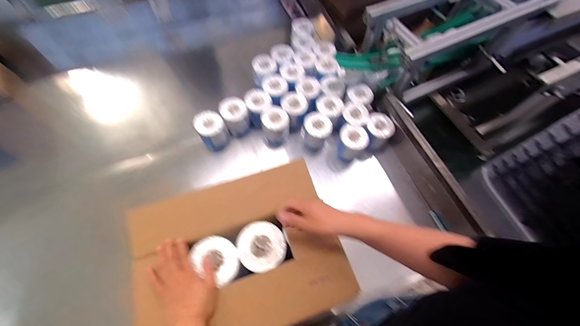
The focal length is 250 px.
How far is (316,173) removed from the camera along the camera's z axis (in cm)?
100.3

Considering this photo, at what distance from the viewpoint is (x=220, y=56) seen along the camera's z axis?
152.6cm

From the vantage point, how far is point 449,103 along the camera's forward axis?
88.81 inches

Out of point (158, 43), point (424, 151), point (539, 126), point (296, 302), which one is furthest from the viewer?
point (539, 126)

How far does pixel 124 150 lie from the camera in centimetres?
101.9

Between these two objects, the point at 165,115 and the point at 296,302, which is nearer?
the point at 296,302

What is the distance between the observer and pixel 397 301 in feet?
1.455

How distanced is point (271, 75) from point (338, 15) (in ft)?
1.623

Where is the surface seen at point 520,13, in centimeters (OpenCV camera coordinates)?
(92.9, -60.1, 100.7)

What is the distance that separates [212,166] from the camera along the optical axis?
965 millimetres

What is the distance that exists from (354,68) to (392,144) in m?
0.339

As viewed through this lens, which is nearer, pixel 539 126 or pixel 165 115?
pixel 165 115

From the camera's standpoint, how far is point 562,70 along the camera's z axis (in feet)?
4.130

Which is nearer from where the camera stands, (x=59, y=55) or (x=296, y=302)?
(x=296, y=302)

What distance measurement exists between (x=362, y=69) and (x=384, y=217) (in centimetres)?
58.4

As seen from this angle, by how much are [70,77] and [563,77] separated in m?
2.448

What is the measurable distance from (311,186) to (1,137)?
1.562 metres

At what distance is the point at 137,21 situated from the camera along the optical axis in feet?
4.030

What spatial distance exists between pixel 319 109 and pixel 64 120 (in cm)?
129.4

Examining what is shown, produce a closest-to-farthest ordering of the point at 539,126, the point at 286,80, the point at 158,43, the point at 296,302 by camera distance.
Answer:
the point at 296,302 → the point at 286,80 → the point at 158,43 → the point at 539,126

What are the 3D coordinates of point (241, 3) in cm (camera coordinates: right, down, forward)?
(-26.1, -86.7, 136.2)

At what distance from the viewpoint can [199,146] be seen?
984mm

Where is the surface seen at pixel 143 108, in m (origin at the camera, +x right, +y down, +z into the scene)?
(-0.624, -0.233, 1.066)
